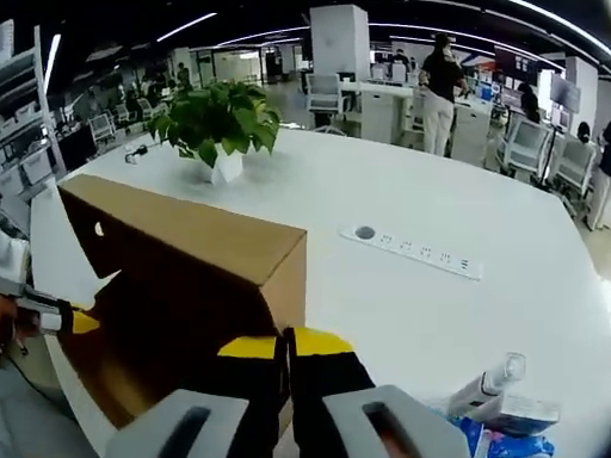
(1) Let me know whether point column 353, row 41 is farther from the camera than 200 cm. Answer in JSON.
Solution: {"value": true}
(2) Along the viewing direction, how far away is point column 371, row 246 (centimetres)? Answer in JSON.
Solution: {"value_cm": 46.4}
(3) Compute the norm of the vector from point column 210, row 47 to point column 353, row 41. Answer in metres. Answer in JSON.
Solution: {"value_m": 3.649}
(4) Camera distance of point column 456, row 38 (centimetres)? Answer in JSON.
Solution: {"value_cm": 362.9}
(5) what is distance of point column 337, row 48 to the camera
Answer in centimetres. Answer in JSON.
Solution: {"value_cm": 410.6}
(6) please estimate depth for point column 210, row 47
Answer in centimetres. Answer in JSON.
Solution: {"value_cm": 485.6}
